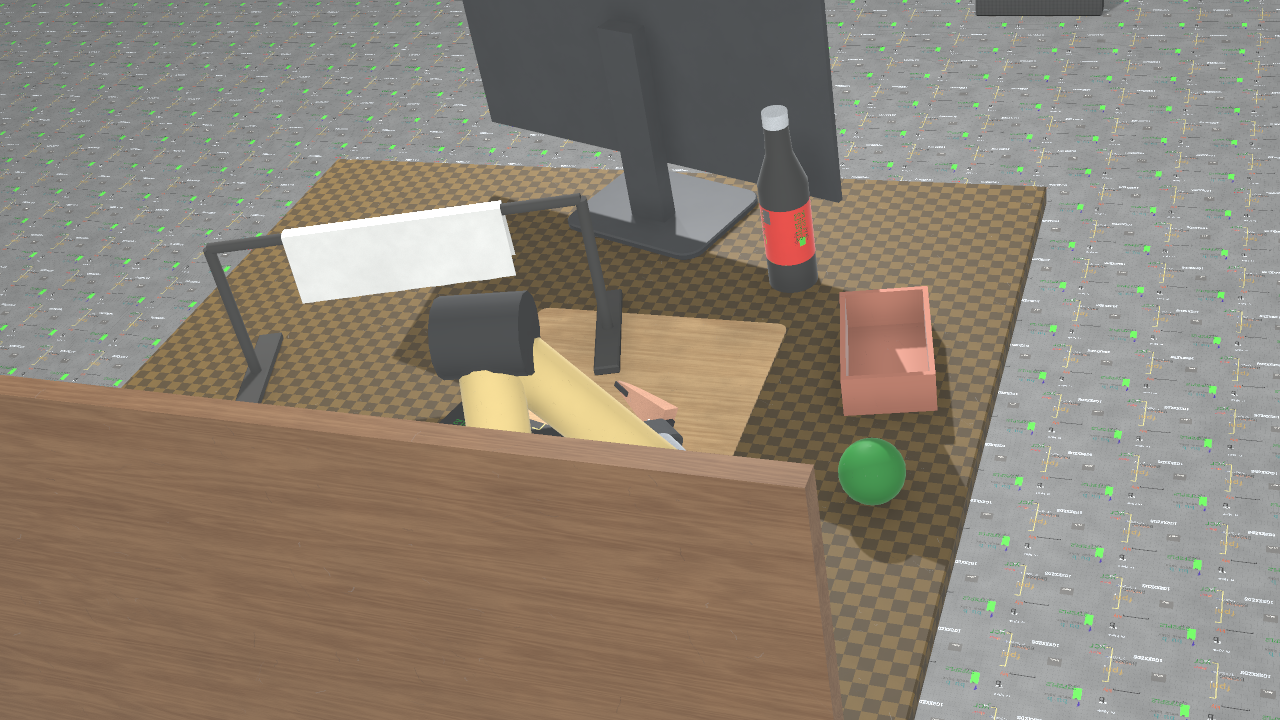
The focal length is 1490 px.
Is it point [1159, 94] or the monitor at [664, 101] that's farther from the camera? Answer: Point [1159, 94]
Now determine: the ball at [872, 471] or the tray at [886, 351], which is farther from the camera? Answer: The tray
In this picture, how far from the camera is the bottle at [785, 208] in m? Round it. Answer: 1.7 meters
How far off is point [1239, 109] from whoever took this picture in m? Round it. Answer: 3.6 meters
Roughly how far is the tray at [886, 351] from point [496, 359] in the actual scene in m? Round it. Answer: 0.6 meters
